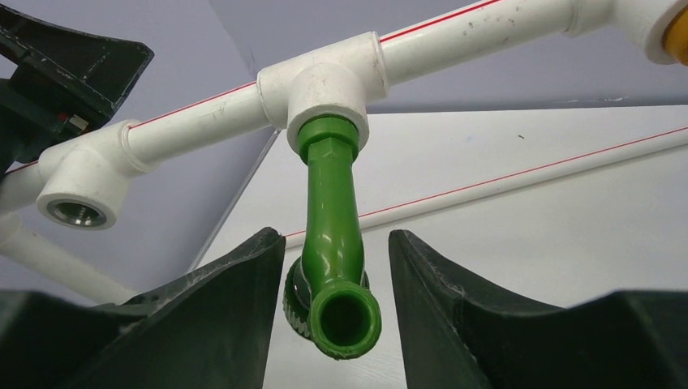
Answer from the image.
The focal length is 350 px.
**Depth of the spot at pixel [70, 183] from the viewer, in cm?**
18.3 cm

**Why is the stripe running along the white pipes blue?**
The stripe along the white pipes is red, not blue.

**Next: the spot at pixel [483, 140] or the point seen at [77, 212], which is closer to the camera?**
the point seen at [77, 212]

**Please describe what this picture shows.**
Two black gripper fingers are positioned on either side of a green tap-like fitting that hangs from a white plastic pipe, with another pipe and pale surfaces behind it.

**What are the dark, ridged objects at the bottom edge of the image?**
Gripper fingers

**Tell me the distance from the viewpoint to the white plastic pipe rail seen at [462, 37]. I need it in cm.**
15.8 cm

